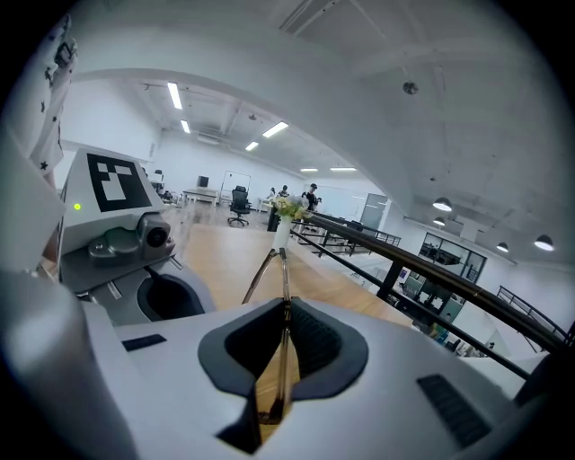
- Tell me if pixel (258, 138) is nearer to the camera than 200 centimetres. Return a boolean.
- False
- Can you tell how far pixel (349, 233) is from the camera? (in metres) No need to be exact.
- It's about 0.87 metres away.
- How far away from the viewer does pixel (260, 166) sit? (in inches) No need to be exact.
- It's roughly 228 inches from the lens.
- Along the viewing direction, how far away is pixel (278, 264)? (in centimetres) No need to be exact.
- About 69 centimetres from the camera.
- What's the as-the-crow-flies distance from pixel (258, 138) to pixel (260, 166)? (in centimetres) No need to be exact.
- Estimated: 129 centimetres.
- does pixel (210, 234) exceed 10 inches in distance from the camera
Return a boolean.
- True
